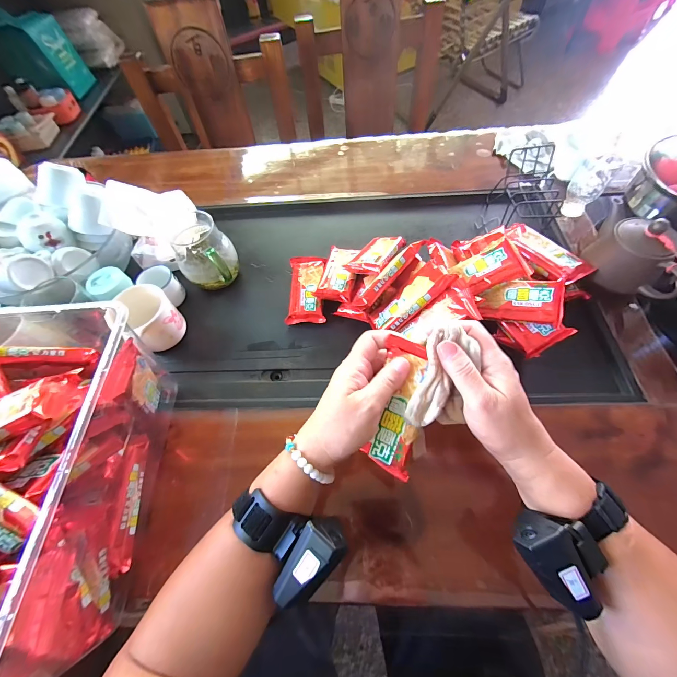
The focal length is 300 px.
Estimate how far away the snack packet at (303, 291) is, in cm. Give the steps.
Edge pixels: (306, 257), (305, 323)
Physical size ≈ 10.3 cm
Size in pixels = √((306 - 305)² + (323 - 257)²) = 66 px
Distance = focal length × physical size / size in pixels = 300 × 10.3 / 66 = 46.8 cm
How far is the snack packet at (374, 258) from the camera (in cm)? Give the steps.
Edge pixels: (357, 274), (399, 236)
Physical size ≈ 8.6 cm
Size in pixels = √((399 - 357)² + (274 - 236)²) = 57 px
Distance = focal length × physical size / size in pixels = 300 × 8.6 / 57 = 45.3 cm
